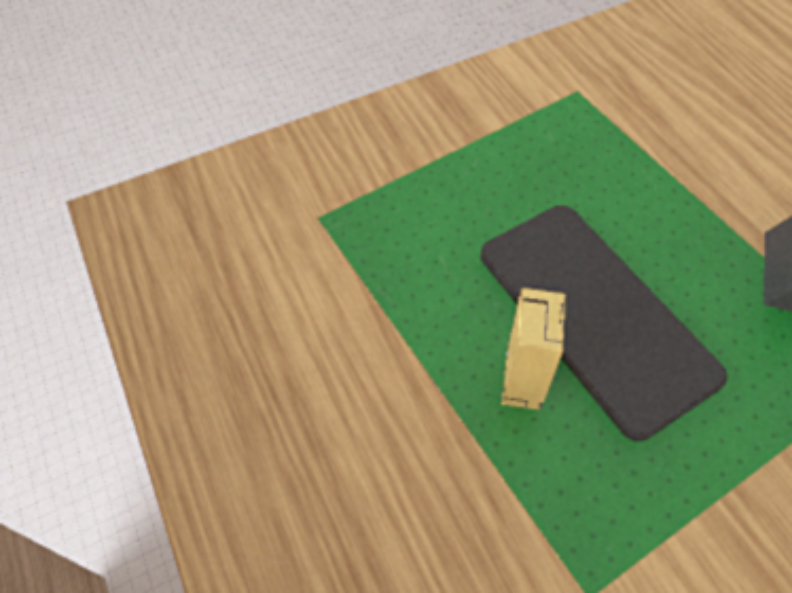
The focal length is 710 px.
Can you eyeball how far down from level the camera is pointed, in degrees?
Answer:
Approx. 59°.
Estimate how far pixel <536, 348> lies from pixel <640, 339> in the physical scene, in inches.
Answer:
Approx. 4.0 in.
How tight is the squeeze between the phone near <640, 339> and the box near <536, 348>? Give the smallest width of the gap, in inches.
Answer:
Approx. 0.3 in.
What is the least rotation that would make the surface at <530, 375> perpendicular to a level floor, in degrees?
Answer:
Approx. 0°.
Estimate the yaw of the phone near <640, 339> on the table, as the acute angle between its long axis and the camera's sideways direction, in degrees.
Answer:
Approx. 59°.
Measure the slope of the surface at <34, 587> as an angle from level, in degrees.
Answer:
Approx. 90°.
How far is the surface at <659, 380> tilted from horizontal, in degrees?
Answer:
Approx. 0°.
